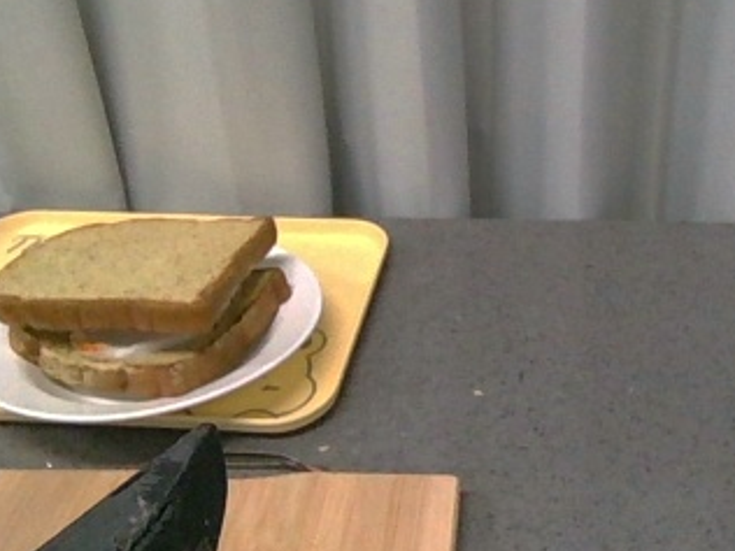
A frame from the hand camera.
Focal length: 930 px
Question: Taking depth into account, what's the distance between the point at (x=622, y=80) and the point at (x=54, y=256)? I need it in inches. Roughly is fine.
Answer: 16 in

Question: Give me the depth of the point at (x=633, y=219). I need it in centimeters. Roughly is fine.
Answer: 75 cm

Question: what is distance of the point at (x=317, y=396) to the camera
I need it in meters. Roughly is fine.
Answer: 0.55 m

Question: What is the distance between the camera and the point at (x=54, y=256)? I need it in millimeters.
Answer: 553 mm

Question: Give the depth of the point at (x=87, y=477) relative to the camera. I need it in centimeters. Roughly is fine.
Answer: 50 cm

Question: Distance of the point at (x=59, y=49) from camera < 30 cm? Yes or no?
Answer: no

